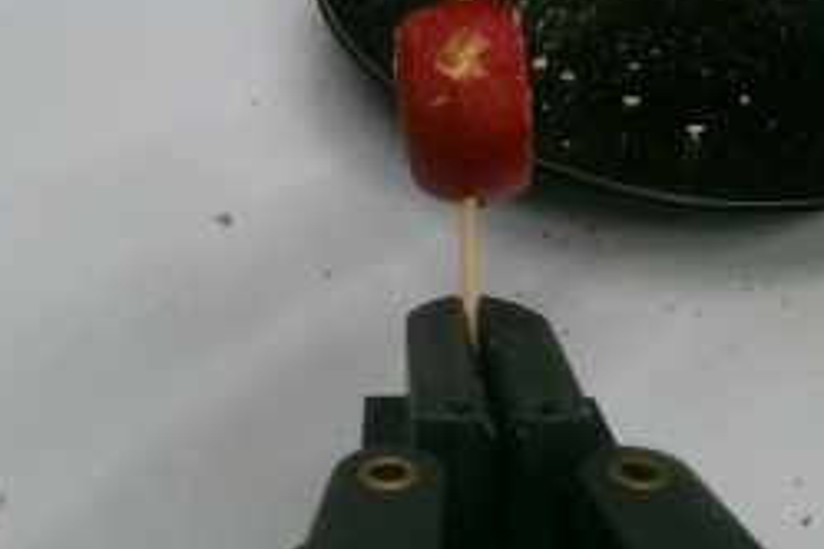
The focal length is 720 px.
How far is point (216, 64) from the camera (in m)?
0.224
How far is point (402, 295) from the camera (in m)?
0.173
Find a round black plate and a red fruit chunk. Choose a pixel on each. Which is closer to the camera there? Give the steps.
Round black plate: at (759, 61), depth ≈ 22.6 cm
Red fruit chunk: at (458, 57), depth ≈ 8.3 cm
Depths: 8.3 < 22.6
Answer: red fruit chunk
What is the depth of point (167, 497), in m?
0.139
